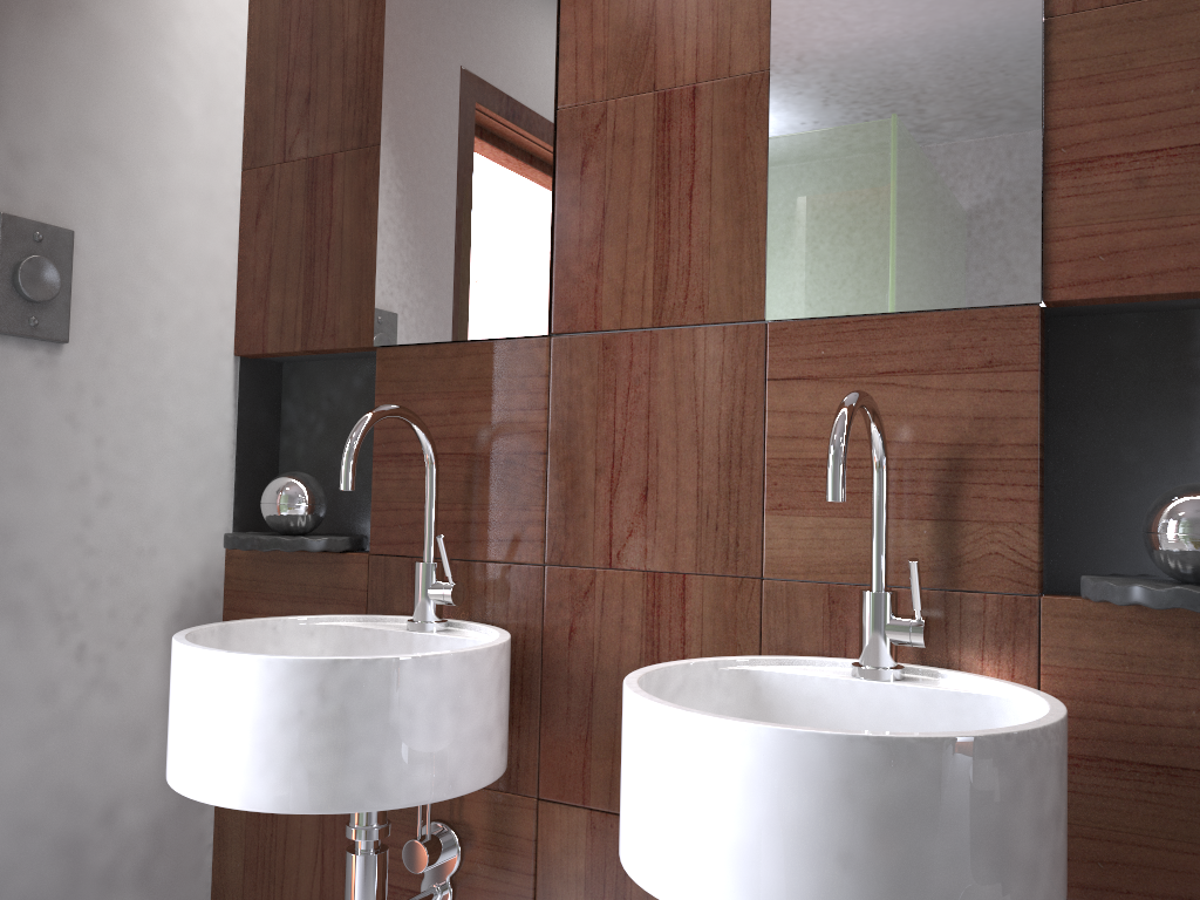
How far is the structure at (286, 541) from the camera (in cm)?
166.3
